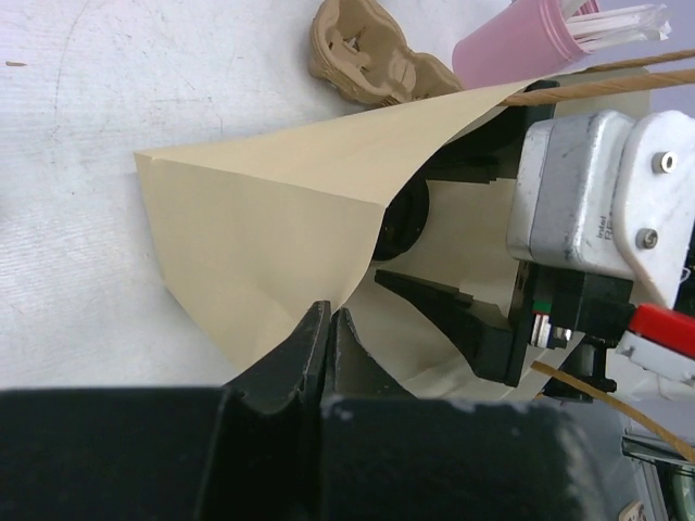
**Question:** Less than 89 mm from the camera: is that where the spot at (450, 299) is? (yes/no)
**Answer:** No

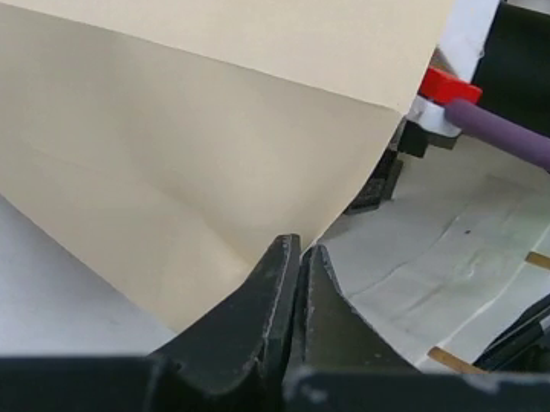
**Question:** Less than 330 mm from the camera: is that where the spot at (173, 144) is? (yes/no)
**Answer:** Yes

